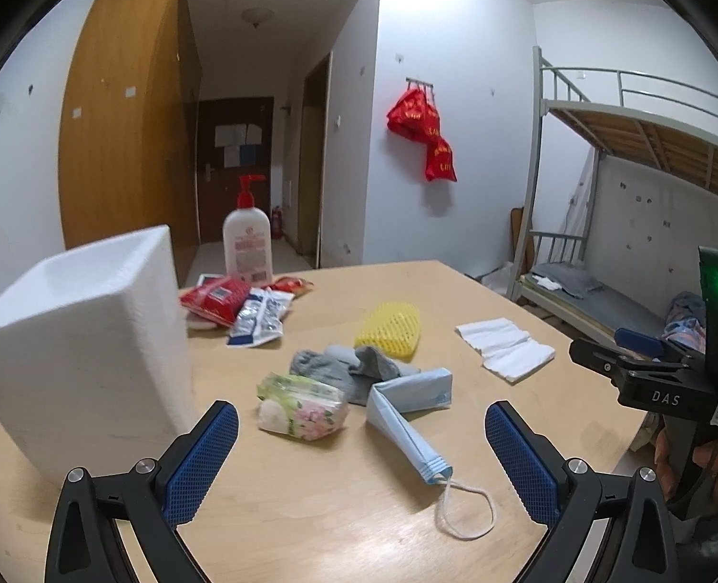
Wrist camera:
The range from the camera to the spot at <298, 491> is 176 millimetres.
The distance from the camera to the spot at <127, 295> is 115 millimetres.
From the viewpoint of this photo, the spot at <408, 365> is 307 millimetres away.
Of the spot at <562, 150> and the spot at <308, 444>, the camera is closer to the spot at <308, 444>.
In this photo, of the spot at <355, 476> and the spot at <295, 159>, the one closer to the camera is the spot at <355, 476>.
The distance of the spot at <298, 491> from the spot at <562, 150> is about 2698 millimetres.
